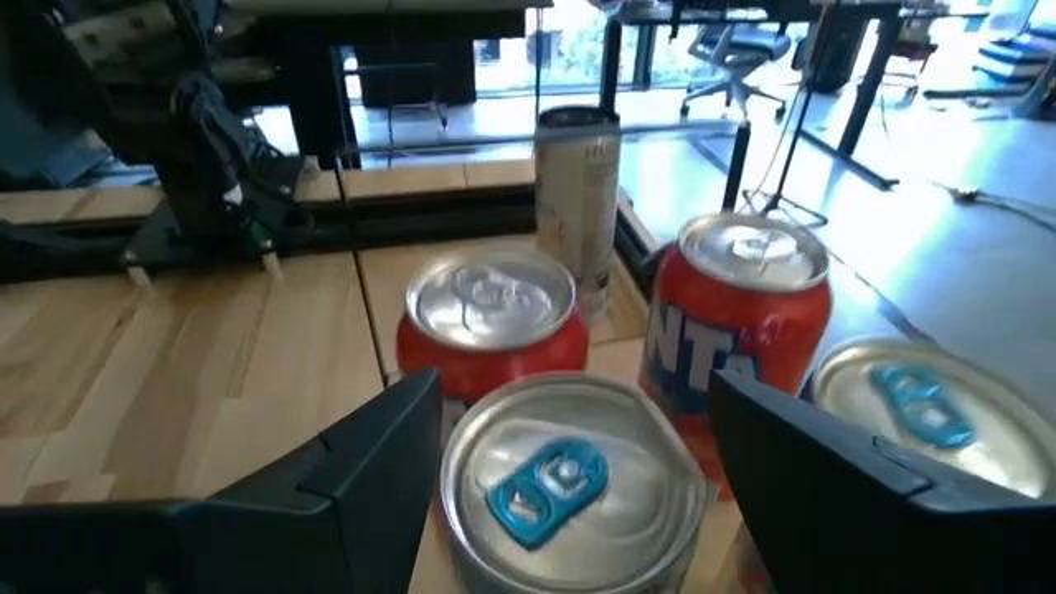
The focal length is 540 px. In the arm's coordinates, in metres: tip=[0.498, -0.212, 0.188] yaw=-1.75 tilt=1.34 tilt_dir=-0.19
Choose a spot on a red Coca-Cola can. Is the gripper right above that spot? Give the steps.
Red Coca-Cola can: pixel (492, 327)
Spot straight below the gripper: (587, 427)
Error right in the picture ≈ -0.024 m
Error up in the picture ≈ 0.049 m
Picture right, in the arm's axes = (cos(yaw), sin(yaw)) = (cos(-1.75), sin(-1.75)) = (-0.178, -0.984)
Picture up, in the arm's axes = (-sin(yaw), cos(yaw)) = (0.984, -0.178)
Move = error right × picture right + error up × picture up = -0.024 × (-0.178, -0.984) + 0.049 × (0.984, -0.178) = (0.052, 0.015) m
Target = tip + move = (0.498, -0.212) + (0.052, 0.015) = (0.550, -0.197) m
Length of the move = √(0.052² + 0.015²) = 0.054 m
Lined up (within 0.02 m)? 0.054 ≥ 0.02, so no
